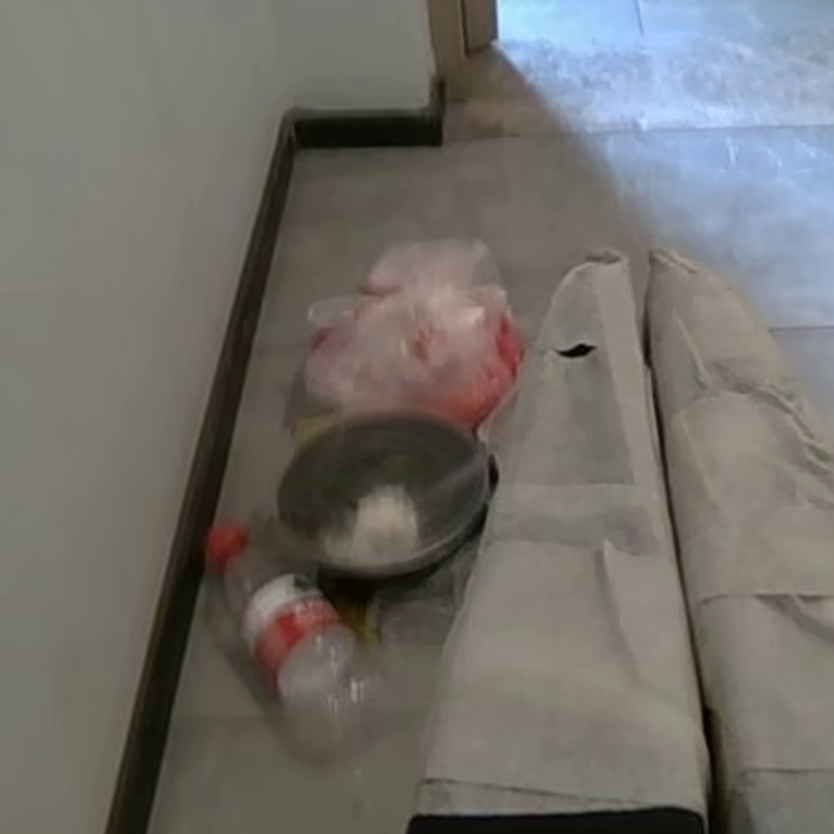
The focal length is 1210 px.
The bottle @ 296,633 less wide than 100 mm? Yep
